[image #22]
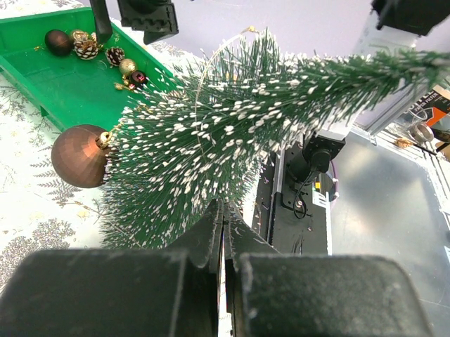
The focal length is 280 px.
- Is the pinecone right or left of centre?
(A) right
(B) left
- (B) left
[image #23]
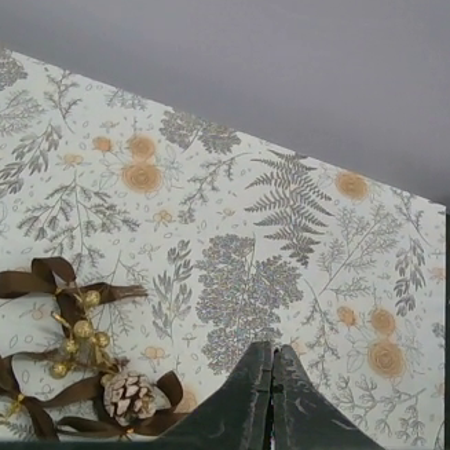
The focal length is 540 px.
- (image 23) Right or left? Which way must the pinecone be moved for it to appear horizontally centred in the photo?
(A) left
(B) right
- (B) right
